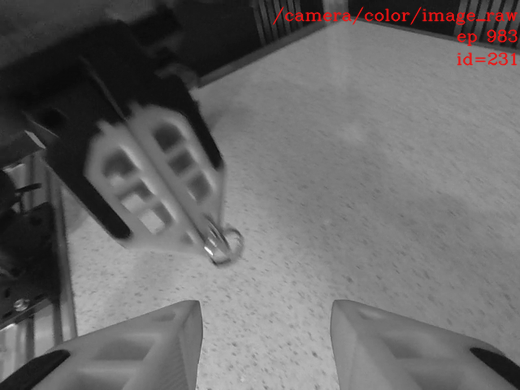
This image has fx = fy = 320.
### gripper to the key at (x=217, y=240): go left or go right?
Left

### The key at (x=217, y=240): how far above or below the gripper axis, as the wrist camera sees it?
Up by 0.5 cm

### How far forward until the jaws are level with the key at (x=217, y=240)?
3.2 cm

